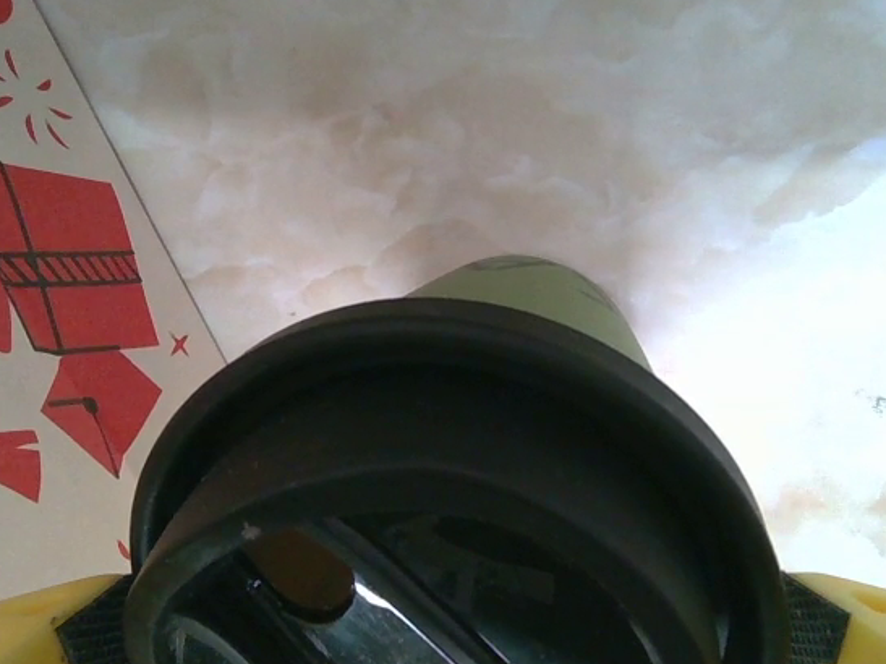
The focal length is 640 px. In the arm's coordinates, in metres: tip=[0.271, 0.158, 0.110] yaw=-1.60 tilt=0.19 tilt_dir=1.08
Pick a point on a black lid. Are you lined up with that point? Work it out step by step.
Black lid: at (455, 457)
Going straight down, the gripper lands at: (459, 605)
Offset right in the image ≈ 0.002 m
Offset up in the image ≈ 0.034 m
Image right, in the arm's axes = (cos(yaw), sin(yaw)) = (cos(-1.60), sin(-1.60)) = (-0.029, -1.000)
Image up, in the arm's axes = (-sin(yaw), cos(yaw)) = (1.000, -0.029)
Move = offset right × image right + offset up × image up = 0.002 × (-0.029, -1.000) + 0.034 × (1.000, -0.029) = (0.034, -0.003) m
New position = tip + move = (0.271, 0.158) + (0.034, -0.003) = (0.305, 0.155) m
Distance to move = √(0.034² + (-0.003)²) = 0.034 m
Lined up (within 0.02 m)? 0.034 ≥ 0.02, so no
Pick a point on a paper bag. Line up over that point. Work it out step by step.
Paper bag: at (34, 261)
Going straight down, the gripper lands at: (459, 605)
Offset right in the image ≈ -0.107 m
Offset up in the image ≈ 0.038 m
Image right, in the arm's axes = (cos(yaw), sin(yaw)) = (cos(-1.60), sin(-1.60)) = (-0.029, -1.000)
Image up, in the arm's axes = (-sin(yaw), cos(yaw)) = (1.000, -0.029)
Move = offset right × image right + offset up × image up = -0.107 × (-0.029, -1.000) + 0.038 × (1.000, -0.029) = (0.041, 0.106) m
New position = tip + move = (0.271, 0.158) + (0.041, 0.106) = (0.312, 0.264) m
Distance to move = √(0.041² + 0.106²) = 0.114 m
Lined up before moving (within 0.02 m)? 0.114 ≥ 0.02, so no
